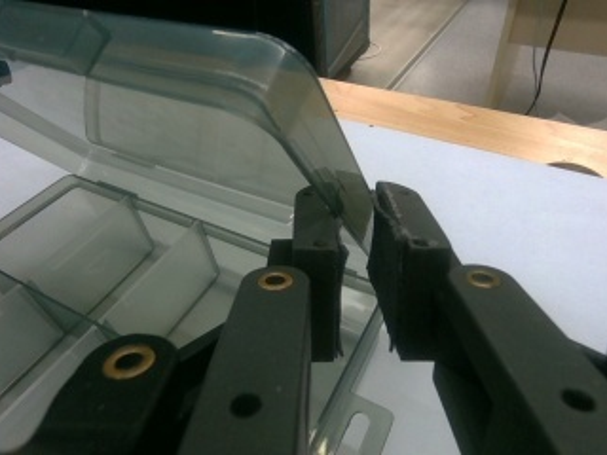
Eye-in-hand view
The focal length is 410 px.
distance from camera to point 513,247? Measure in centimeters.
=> 22.7 cm.
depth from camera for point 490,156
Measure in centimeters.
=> 28.9 cm.
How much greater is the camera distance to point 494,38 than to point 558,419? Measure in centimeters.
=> 215.6 cm.
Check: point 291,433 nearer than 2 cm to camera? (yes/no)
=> No.
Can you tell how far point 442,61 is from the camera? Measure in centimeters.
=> 205.2 cm.
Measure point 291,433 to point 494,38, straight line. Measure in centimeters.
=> 261.9 cm.
